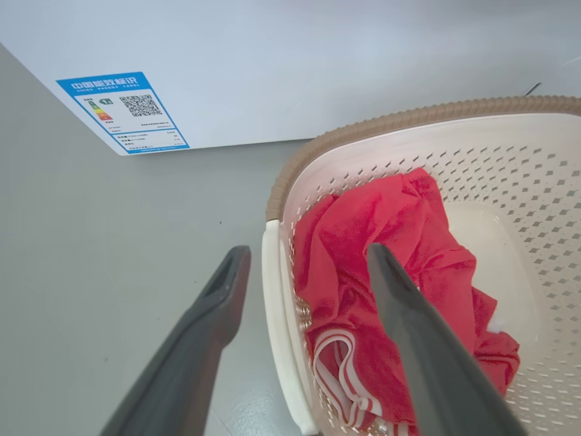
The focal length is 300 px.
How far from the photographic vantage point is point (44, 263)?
33.0 centimetres

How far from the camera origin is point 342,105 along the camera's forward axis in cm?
26.9

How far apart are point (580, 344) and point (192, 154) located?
1.435ft

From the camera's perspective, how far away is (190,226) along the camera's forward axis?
33.2cm

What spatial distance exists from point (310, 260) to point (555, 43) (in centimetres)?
25.3

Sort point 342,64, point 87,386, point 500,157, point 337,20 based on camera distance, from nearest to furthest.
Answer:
point 337,20 → point 342,64 → point 500,157 → point 87,386

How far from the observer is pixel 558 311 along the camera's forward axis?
27.1 centimetres

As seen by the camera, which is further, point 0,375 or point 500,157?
point 0,375

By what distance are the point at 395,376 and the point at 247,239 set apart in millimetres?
190

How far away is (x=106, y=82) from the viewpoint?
0.22 metres

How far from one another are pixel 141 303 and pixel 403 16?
33.8 cm

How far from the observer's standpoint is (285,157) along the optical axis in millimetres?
345

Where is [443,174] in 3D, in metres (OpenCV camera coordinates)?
(0.145, -0.041, 0.268)

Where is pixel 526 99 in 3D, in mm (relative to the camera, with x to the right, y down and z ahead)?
(173, -87, 199)

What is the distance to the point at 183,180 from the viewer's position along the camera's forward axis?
1.131 feet

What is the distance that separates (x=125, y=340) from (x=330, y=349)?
0.21 m

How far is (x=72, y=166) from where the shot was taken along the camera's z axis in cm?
35.3

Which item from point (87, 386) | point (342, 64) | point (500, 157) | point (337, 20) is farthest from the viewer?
point (87, 386)

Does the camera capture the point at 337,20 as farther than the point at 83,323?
No

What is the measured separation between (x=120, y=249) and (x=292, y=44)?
27.1 centimetres

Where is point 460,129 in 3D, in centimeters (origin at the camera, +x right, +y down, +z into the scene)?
(13.3, -6.9, 21.8)

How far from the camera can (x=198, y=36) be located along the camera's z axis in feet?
0.62

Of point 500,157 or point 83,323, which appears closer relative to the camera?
point 500,157
